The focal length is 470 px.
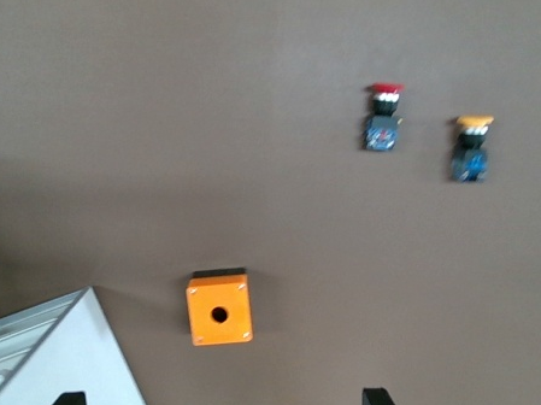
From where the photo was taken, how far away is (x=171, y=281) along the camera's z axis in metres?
0.619

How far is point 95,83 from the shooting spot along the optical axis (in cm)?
57.3

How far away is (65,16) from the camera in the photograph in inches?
21.98

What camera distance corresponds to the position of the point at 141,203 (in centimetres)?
60.0

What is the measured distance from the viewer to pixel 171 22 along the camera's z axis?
0.564 m

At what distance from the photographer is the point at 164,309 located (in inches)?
24.61

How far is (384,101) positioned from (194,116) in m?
0.231

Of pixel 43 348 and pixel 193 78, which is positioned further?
pixel 193 78

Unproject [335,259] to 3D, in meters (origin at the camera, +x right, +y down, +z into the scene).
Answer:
(0.086, 0.077, 0.623)

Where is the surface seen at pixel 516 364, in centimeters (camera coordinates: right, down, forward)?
(35.0, 23.1, 65.9)

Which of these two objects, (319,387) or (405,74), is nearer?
(405,74)

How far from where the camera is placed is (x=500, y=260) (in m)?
0.631

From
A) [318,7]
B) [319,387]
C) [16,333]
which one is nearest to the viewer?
[16,333]

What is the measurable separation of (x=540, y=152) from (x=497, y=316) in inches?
8.93

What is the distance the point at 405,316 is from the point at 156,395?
0.370 m

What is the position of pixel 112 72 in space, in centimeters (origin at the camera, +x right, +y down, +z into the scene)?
(-19.3, -15.8, 57.1)

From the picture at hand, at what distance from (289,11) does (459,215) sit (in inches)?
13.21

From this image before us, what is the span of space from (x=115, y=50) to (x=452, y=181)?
45.3 centimetres

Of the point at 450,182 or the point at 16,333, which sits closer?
the point at 16,333

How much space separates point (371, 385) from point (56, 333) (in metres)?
0.431

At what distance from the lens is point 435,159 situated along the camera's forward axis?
60.4 cm

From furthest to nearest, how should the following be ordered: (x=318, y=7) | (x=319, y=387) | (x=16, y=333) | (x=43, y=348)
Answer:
(x=319, y=387) > (x=318, y=7) > (x=16, y=333) > (x=43, y=348)

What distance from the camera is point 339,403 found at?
2.165ft
